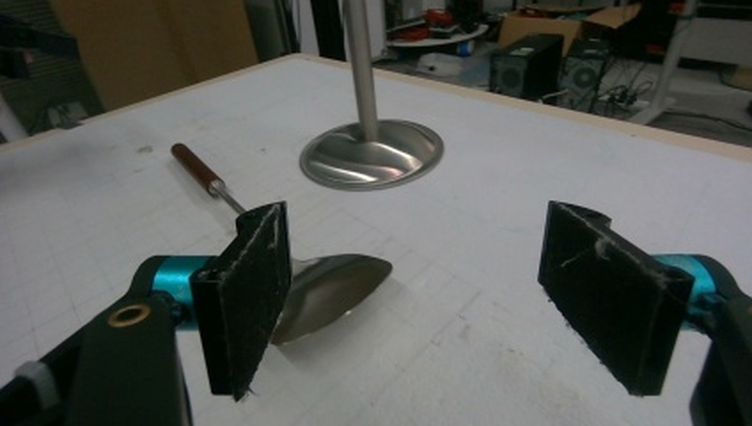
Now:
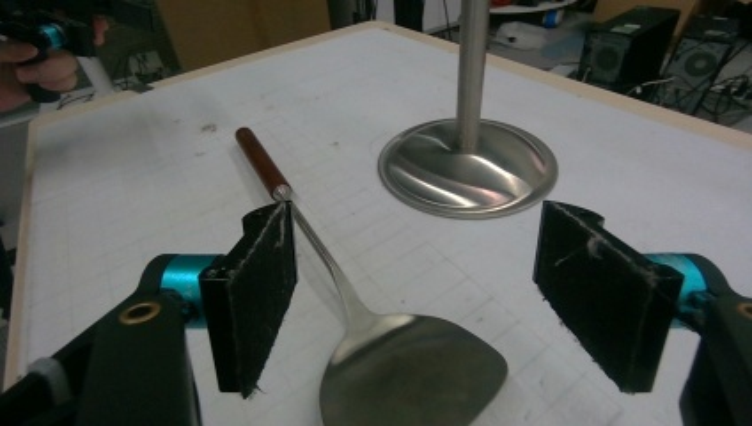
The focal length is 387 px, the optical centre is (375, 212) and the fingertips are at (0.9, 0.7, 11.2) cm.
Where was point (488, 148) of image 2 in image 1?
[387, 135]
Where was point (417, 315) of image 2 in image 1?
[331, 255]
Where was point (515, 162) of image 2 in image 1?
[409, 144]
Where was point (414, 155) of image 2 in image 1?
[328, 149]
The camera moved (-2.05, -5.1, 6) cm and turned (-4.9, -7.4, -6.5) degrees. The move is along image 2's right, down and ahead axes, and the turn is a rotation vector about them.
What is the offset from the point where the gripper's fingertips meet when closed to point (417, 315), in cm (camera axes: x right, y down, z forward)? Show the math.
Same point in image 1: (331, 255)
Lens distortion: small
Without the rotation = (331, 255) rotated by (4.9, 7.4, 6.5) degrees = (379, 219)
Disparity in y = 219 - 315 = -96 px
Pixels from centre = 219 - 212 = 7 px
Depth = (focal length * move down - pixels from centre * move ahead) / disparity = (387 * (-5.1) - 7 * 6) / (-96) = (-1973.7 - 42) / (-96) = -2015.7 / (-96) = 21.0 cm
Right of the camera = (x - centre x) * depth / focal length = (417 - 375) * 21.0 / 387 = 2.3 cm
Down from the camera = (y - centre y) * depth / focal length = (315 - 212) * 21.0 / 387 = 5.6 cm
Offset = (right, down, depth) - fingertips = (2.3, 5.6, 21.0) - (0.9, 0.7, 11.2) = (1.4, 4.9, 9.8) cm
Between the fingers? no
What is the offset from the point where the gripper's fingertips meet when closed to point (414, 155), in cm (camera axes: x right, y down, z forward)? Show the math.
Same point in image 1: (328, 149)
Lens distortion: small
Without the rotation = (328, 149) rotated by (4.9, 7.4, 6.5) degrees = (387, 113)
Disparity in y = 113 - 155 = -42 px
Pixels from centre = 113 - 212 = -99 px
Depth = (focal length * move down - pixels from centre * move ahead) / disparity = (387 * (-5.1) - (-99) * 6) / (-42) = (-1973.7 - (-594)) / (-42) = -1379.7 / (-42) = 32.9 cm
Right of the camera = (x - centre x) * depth / focal length = (414 - 375) * 32.9 / 387 = 3.3 cm
Down from the camera = (y - centre y) * depth / focal length = (155 - 212) * 32.9 / 387 = -4.8 cm
Offset = (right, down, depth) - fingertips = (3.3, -4.8, 32.9) - (0.9, 0.7, 11.2) = (2.4, -5.5, 21.7) cm
Between the fingers? no
